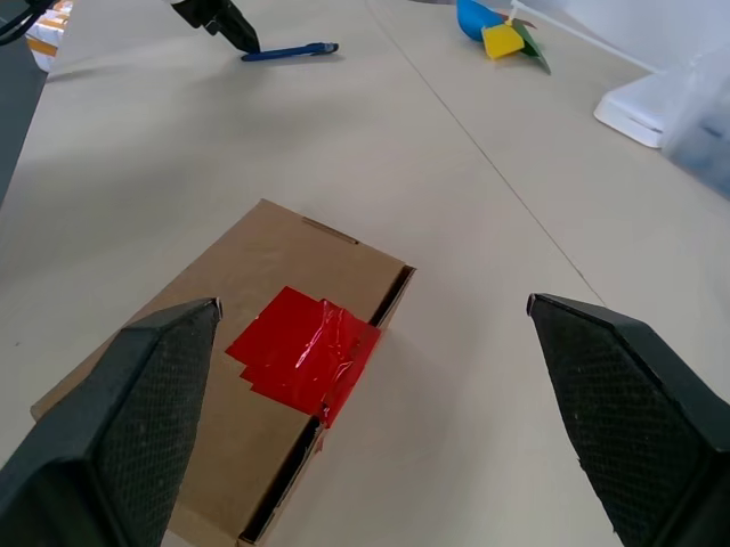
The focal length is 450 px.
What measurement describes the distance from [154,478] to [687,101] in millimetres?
593

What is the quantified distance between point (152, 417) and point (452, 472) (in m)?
0.183

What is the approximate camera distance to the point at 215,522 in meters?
0.136

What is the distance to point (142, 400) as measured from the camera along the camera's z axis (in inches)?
2.57

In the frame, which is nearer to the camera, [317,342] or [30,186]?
[317,342]

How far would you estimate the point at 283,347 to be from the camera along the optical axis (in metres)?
0.185

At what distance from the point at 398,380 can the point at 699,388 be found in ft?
0.627

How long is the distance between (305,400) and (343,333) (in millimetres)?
36

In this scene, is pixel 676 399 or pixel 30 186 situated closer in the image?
pixel 676 399

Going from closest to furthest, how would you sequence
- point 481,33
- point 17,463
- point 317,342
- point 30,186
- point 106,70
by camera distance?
point 17,463 < point 317,342 < point 30,186 < point 106,70 < point 481,33

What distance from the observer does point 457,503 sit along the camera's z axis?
0.207m

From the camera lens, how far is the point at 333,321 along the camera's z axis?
0.197m

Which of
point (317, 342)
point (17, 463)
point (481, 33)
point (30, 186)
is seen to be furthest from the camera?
point (481, 33)

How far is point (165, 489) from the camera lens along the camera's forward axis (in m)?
0.072

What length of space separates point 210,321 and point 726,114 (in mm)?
556

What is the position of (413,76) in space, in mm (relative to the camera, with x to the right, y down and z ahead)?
(65, -227, 524)

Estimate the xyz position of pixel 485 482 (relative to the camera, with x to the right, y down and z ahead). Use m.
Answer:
(0.061, 0.101, 0.215)

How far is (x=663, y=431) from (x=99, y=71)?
52.8 centimetres

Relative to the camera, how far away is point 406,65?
1.783ft

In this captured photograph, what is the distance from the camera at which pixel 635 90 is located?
538 mm

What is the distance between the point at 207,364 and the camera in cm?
9.8

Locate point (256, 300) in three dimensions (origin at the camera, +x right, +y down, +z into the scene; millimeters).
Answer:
(-45, 13, 201)
